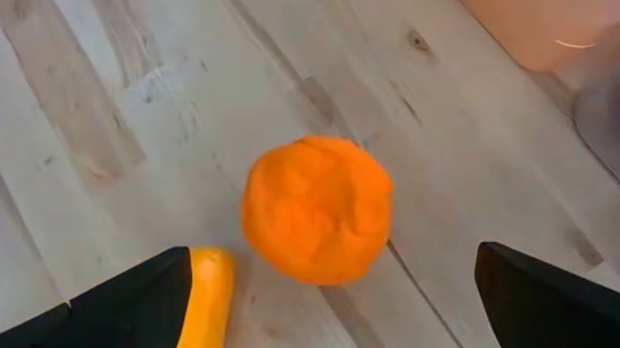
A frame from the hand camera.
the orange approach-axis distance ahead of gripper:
3.4 in.
